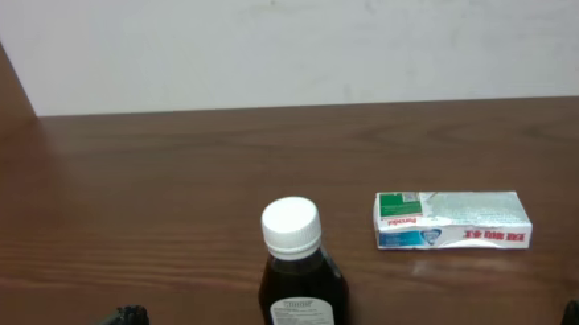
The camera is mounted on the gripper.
* **the point at (61, 132) distance from viewpoint:** 653 millimeters.
* **camera depth of the point at (184, 106):** 658 millimeters.
* **the point at (506, 181) camera distance:** 396 millimeters.
* **farther from camera (the point at (95, 149) vs the point at (561, 190)):** The point at (95, 149).
